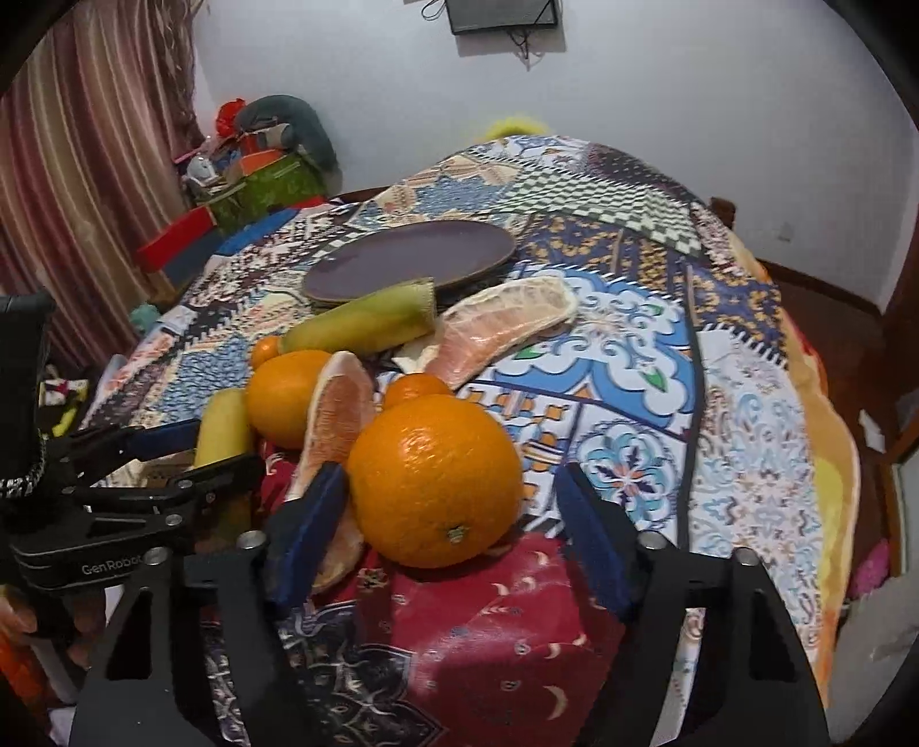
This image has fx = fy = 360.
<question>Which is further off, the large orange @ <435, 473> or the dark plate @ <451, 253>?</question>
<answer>The dark plate</answer>
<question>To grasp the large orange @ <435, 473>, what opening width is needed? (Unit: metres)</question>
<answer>About 0.058m</answer>
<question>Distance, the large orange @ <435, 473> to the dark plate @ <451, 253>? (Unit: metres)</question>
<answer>About 0.249m</answer>
